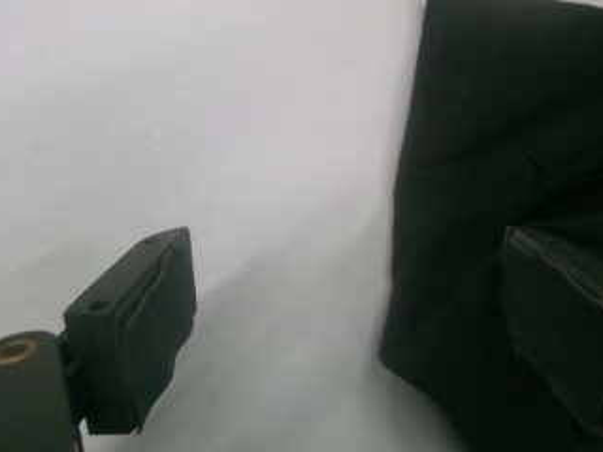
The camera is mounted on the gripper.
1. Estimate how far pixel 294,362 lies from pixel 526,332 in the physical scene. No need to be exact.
7 centimeters
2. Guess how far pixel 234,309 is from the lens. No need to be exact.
13 centimeters
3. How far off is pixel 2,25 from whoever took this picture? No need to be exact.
15 centimeters
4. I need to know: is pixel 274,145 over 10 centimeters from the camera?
Yes
